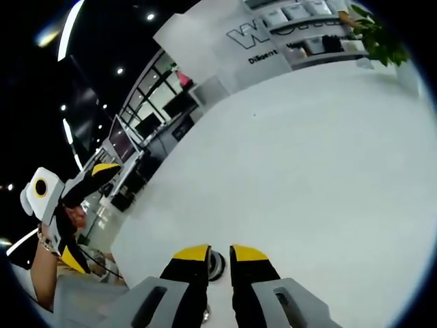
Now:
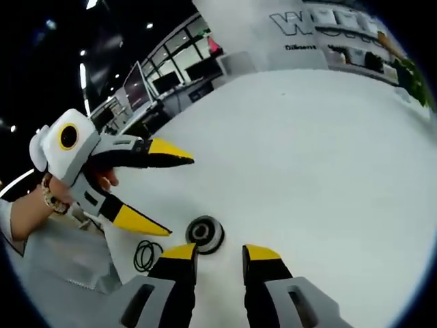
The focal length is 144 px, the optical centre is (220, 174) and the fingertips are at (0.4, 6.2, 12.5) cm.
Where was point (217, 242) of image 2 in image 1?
[219, 269]
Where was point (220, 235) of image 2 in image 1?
[221, 263]
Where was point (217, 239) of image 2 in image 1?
[218, 267]
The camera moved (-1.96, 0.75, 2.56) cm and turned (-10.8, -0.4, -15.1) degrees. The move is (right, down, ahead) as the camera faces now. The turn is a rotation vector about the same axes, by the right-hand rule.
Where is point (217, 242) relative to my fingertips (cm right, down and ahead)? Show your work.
In image 1: (219, 269)
Lens distortion: too large to triangulate
Depth ≈ 13.4 cm
Right of the camera ≈ -0.3 cm
Down from the camera ≈ 6.8 cm
From the fingertips = (right, down, depth) − fingertips = (-0.3, 6.8, 13.4) − (0.4, 6.2, 12.5) = (-0.7, 0.6, 0.9) cm
Between the fingers? maybe
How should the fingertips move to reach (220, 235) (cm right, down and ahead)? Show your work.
In image 1: (221, 263)
Lens distortion: too large to triangulate
Depth ≈ 14.5 cm
Right of the camera ≈ 0.1 cm
Down from the camera ≈ 6.5 cm
From the fingertips = (right, down, depth) − fingertips = (0.1, 6.5, 14.5) − (0.4, 6.2, 12.5) = (-0.3, 0.3, 2.0) cm
Between the fingers? no
